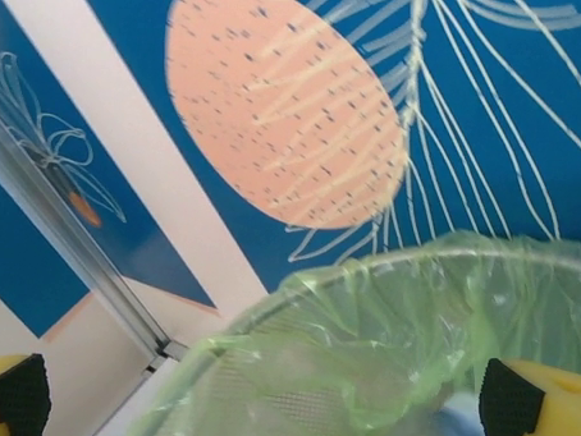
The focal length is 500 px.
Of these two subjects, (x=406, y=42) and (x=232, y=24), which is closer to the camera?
(x=406, y=42)

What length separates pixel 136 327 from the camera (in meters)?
0.796

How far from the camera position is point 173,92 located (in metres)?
0.335

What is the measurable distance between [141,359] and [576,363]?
0.726 metres

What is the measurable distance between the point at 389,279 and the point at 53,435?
682 millimetres

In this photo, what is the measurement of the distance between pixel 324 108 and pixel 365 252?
0.344 ft

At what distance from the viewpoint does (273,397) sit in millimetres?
286

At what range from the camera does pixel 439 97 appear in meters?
0.216

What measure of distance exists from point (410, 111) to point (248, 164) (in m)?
0.136

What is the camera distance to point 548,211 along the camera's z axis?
0.731ft

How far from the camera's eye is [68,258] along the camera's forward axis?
723 mm

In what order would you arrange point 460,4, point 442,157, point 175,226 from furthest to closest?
1. point 175,226
2. point 442,157
3. point 460,4

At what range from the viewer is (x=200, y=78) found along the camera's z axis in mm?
306

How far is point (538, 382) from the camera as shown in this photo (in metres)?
0.082

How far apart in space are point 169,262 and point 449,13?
1.469 feet

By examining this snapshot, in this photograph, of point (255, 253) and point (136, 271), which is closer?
point (255, 253)

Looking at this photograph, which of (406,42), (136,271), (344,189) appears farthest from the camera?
(136,271)

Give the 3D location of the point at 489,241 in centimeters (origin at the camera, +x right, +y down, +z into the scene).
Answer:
(9.3, 1.1, 24.3)

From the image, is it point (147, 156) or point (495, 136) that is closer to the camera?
point (495, 136)

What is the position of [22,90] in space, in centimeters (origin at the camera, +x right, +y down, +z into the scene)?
(-27.9, -13.3, 50.0)

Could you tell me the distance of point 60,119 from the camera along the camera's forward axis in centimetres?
48.9

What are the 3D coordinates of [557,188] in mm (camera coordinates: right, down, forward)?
(109, -12, 213)

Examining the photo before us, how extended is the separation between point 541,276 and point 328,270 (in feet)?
0.343
